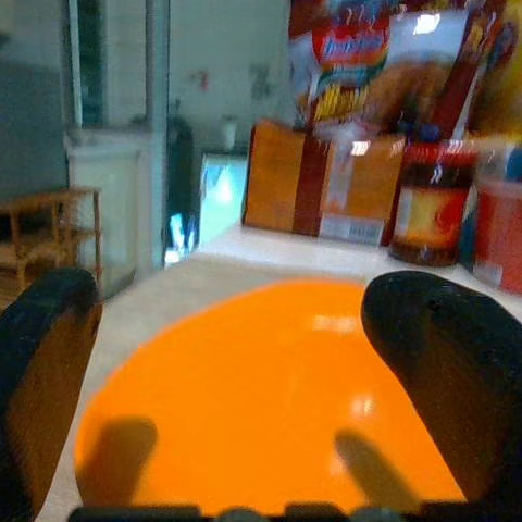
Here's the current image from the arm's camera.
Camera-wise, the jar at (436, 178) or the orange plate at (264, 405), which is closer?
The orange plate
